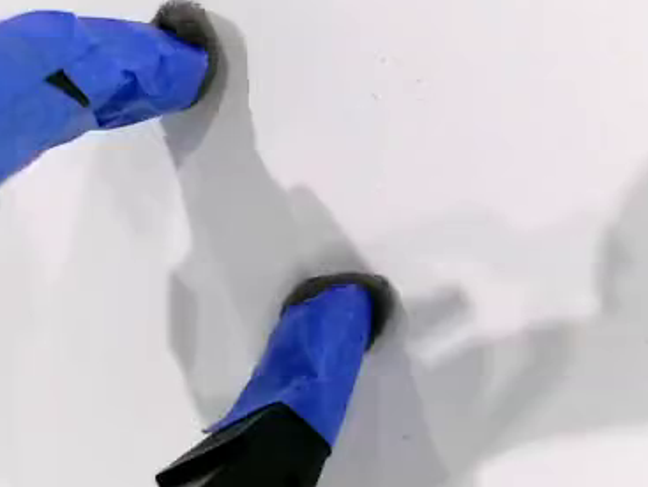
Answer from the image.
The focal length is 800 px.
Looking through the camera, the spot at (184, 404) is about 169 mm away.
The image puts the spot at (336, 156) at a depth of 136 mm.
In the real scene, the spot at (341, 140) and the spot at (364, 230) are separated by 16 mm, point to point.
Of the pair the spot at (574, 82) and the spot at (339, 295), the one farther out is the spot at (339, 295).
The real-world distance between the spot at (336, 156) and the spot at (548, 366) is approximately 50 mm.
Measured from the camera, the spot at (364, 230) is 137 mm away.
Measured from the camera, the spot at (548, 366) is 127 mm away.
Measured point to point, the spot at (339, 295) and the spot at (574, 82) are 52 mm apart.
